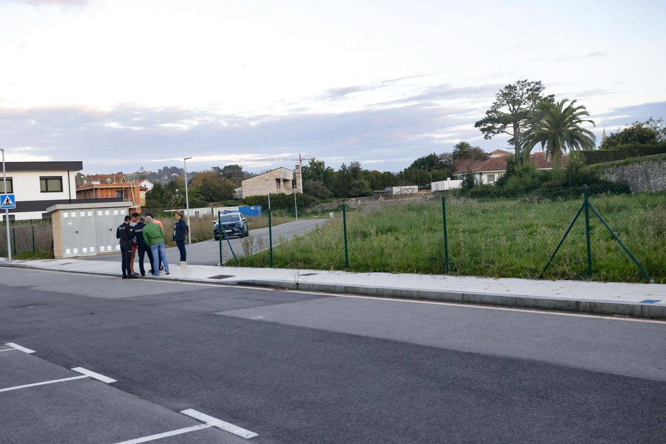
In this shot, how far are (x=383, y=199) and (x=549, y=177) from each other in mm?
21889

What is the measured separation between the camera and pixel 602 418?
4566 millimetres

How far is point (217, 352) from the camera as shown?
736cm

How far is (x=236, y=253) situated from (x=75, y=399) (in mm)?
14859

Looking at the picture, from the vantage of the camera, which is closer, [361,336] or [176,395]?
[176,395]

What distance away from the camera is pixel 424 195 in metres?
25.9

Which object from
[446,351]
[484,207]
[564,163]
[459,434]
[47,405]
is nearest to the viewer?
[459,434]

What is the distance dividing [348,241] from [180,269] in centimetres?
560

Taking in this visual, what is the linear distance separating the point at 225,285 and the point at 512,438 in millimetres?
11432

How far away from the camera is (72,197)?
61250mm

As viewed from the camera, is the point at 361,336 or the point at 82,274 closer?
the point at 361,336

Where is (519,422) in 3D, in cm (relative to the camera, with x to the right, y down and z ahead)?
(145, 156, 457)

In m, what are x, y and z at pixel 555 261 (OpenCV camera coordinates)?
(4.36, 0.77, 11.52)

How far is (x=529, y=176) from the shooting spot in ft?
148

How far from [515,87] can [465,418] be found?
247 feet

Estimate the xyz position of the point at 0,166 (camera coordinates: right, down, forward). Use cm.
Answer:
(-3262, -541, 5769)

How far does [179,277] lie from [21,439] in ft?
39.2

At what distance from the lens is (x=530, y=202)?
13781 millimetres

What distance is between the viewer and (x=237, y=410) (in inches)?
203

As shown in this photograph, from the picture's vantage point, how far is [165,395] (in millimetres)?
5699

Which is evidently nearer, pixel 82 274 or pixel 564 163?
pixel 82 274

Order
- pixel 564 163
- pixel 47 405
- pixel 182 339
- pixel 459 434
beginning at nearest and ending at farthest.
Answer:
1. pixel 459 434
2. pixel 47 405
3. pixel 182 339
4. pixel 564 163

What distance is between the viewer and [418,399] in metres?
5.21
